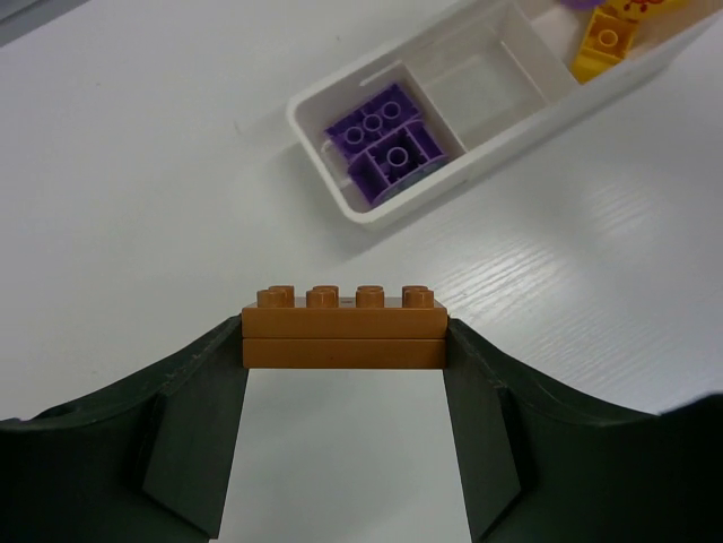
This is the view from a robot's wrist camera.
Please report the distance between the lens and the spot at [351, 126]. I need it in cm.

around 32.0 centimetres

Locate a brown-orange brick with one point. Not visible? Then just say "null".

[341, 322]

